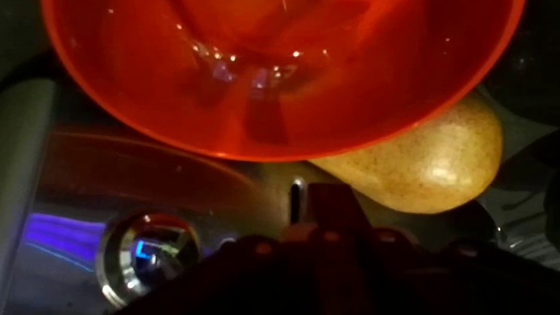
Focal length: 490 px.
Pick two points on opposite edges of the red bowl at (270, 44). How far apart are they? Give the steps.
Real size ~ 13.4 cm
Edge pixels: (54, 45), (505, 45)
Apparent size = 505 - 54 = 451 px
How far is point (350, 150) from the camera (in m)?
0.19
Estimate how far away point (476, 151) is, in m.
0.20
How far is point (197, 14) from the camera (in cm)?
19.0
